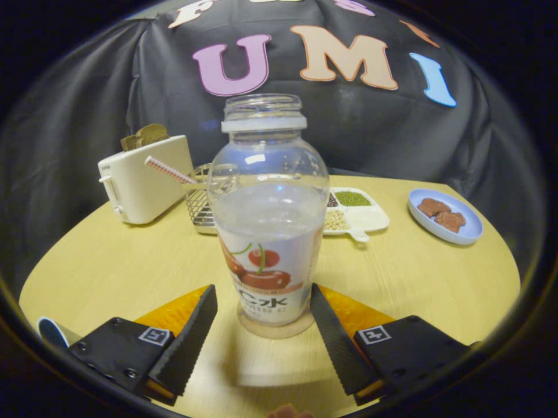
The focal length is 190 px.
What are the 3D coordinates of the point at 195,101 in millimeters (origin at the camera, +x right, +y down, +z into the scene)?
(-311, -477, 566)

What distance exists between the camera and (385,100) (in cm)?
44.7

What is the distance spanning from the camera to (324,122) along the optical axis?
54.7cm

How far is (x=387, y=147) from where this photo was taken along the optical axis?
21.28 inches

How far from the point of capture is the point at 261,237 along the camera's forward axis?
0.08 metres

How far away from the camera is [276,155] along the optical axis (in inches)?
3.17

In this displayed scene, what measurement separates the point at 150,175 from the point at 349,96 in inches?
23.87

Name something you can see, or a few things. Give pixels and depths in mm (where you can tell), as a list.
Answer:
- pale wooden table [125,261]: 220 mm
- clear bottle [267,232]
- wire basket [200,209]
- blue plate [445,215]
- red-striped straw [168,170]: 219 mm
- white toaster [145,180]: 300 mm

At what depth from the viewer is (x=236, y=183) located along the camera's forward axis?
8.1cm

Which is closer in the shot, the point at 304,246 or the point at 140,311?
the point at 304,246

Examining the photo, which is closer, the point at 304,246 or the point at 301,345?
the point at 304,246

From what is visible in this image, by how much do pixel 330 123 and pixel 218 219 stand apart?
1.940 ft

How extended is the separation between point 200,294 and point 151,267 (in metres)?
0.17

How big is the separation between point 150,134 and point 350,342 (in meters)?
0.51

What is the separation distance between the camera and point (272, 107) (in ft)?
0.24

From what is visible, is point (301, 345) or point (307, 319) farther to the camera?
point (307, 319)

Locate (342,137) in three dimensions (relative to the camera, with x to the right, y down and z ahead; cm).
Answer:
(20.9, -27.1, 56.2)

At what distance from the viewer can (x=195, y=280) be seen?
203mm
